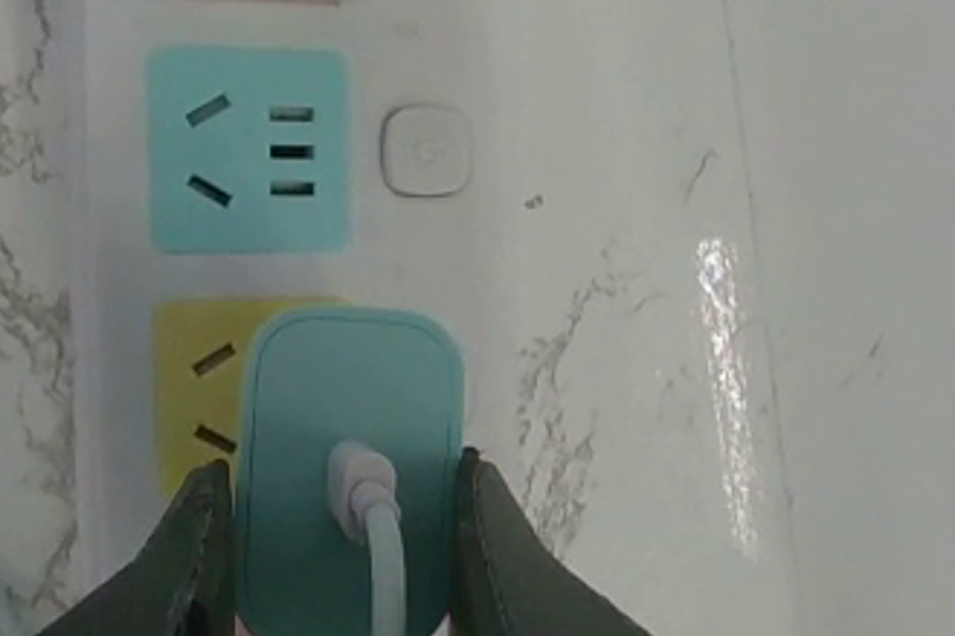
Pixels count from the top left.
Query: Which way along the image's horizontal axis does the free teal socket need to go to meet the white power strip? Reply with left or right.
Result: right
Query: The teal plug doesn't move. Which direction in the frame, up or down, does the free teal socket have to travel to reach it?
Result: down
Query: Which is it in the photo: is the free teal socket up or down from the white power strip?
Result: up
